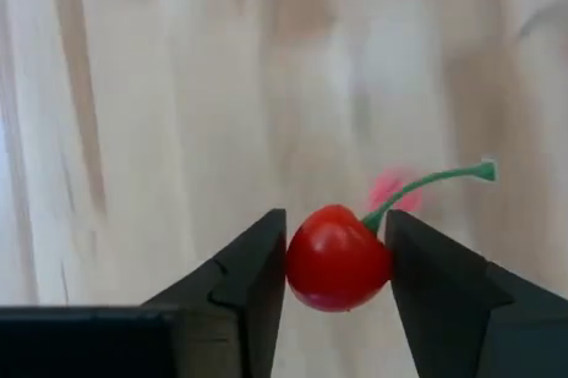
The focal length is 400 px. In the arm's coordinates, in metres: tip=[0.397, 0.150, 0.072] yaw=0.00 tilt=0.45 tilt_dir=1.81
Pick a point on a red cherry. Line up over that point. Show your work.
Red cherry: at (337, 258)
Where the gripper would land: (344, 230)
Gap right in the image ≈ -0.001 m
Gap up in the image ≈ -0.005 m
Image right, in the arm's axes = (cos(yaw), sin(yaw)) = (cos(0.00), sin(0.00)) = (1.000, 0.000)
Image up, in the arm's axes = (-sin(yaw), cos(yaw)) = (0.000, 1.000)
Move = gap right · image right + gap up · image up = -0.001 · (1.000, 0.000) + (-0.005) · (0.000, 1.000) = (-0.001, -0.005) m
Target = tip + move = (0.397, 0.150) + (-0.001, -0.005) = (0.396, 0.145) m
Distance to move = √((-0.001)² + (-0.005)²) = 0.005 m
Lined up before moving (within 0.02 m)? 0.005 < 0.02, so yes
